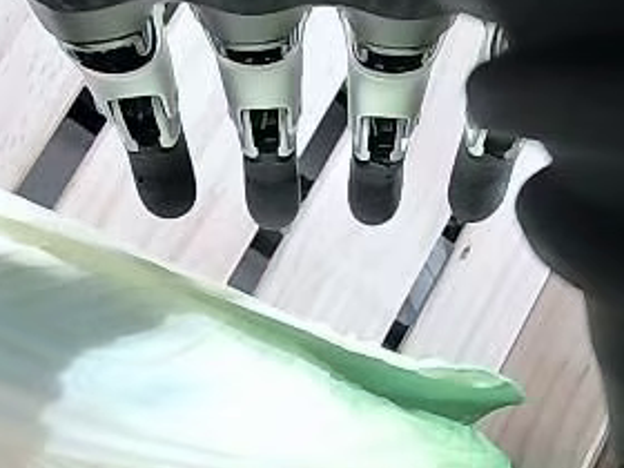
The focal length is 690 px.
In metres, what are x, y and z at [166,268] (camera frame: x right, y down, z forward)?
(-0.036, 0.009, 0.175)

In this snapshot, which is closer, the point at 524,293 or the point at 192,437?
the point at 192,437

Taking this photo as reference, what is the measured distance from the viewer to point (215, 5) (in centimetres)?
9.7

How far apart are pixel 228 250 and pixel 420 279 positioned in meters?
0.09

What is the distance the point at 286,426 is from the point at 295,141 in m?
0.07

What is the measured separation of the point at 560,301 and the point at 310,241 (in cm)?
13.2

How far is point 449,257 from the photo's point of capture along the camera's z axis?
308 mm

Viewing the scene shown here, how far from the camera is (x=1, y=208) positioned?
15.4 cm

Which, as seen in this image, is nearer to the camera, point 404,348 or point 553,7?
point 553,7

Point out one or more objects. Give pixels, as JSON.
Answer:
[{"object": "leaves", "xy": [43, 391]}]

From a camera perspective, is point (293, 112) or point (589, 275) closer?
point (589, 275)

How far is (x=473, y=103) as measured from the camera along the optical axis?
6.9cm

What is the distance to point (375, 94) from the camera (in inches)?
6.02

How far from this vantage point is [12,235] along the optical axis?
5.93 inches

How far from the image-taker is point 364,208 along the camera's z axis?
175 mm

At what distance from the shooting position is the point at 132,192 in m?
0.24

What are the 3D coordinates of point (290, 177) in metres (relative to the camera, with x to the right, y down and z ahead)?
(-0.005, -0.013, 0.174)

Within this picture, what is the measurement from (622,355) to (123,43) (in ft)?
0.32
